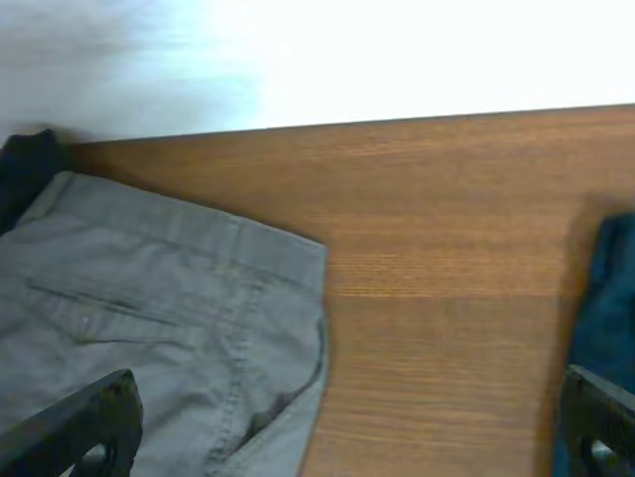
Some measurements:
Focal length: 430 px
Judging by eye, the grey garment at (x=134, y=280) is thirty-four centimetres from the camera.
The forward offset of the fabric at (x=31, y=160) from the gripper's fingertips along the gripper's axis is twenty-eight centimetres.
